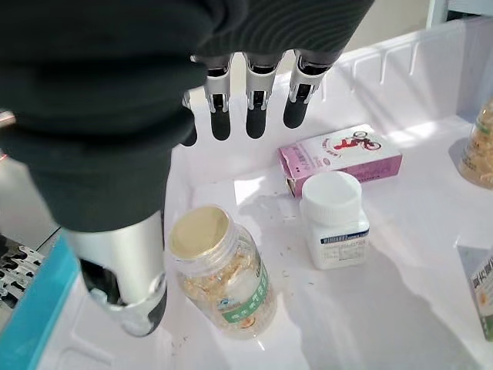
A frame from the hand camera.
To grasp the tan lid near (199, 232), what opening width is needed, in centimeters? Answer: 3.4 centimeters
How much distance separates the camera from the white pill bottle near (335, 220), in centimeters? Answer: 15.2 centimeters
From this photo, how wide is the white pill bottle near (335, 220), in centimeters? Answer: 4.1 centimeters
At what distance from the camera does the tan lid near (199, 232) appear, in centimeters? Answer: 13.1 centimeters
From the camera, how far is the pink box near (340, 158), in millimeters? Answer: 244 millimeters
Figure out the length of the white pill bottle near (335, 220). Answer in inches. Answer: 2.9 inches
